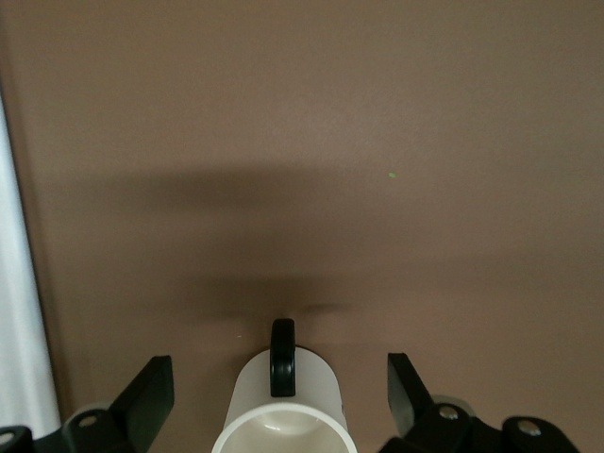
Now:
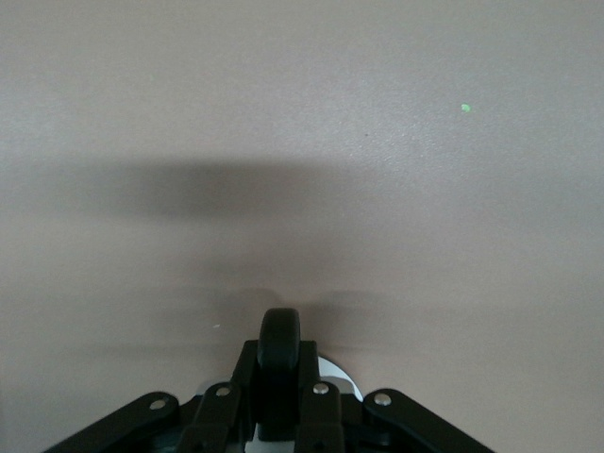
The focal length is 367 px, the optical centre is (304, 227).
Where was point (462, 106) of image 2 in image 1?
[390, 173]
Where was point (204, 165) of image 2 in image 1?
[217, 227]
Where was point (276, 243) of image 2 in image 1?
[270, 275]
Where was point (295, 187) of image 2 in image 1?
[280, 237]
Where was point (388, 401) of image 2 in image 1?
on the gripper
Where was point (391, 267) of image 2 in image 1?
[350, 285]
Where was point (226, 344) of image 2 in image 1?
[241, 347]
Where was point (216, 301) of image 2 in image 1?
[232, 317]
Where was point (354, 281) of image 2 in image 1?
[325, 297]
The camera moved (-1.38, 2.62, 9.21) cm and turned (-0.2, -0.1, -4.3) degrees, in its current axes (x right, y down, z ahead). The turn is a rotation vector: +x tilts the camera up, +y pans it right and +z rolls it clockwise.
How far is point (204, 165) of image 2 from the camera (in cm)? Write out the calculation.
Same point in image 1: (217, 227)
Lens distortion: small
Corrected for the turn = (217, 227) rotated by (0.2, 0.1, 4.3) degrees = (218, 219)
Disparity in y = 219 − 165 = 54 px
Pixels from centre = 219 − 227 = -8 px
Depth = (focal length × move down − pixels from centre × move ahead) ÷ disparity = (367 × 2.62 − (-8) × 9.21) ÷ 54 = (961.54 − (-73.68)) ÷ 54 = 1035.22 ÷ 54 = 19.2 cm
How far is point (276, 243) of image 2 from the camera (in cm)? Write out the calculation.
Same point in image 1: (270, 275)
Lens distortion: small
Corrected for the turn = (270, 275) rotated by (0.2, 0.1, 4.3) degrees = (267, 271)
Disparity in y = 271 − 243 = 28 px
Pixels from centre = 271 − 227 = 44 px
Depth = (focal length × move down − pixels from centre × move ahead) ÷ disparity = (367 × 2.62 − 44 × 9.21) ÷ 28 = (961.54 − 405.24) ÷ 28 = 556.3 ÷ 28 = 19.9 cm
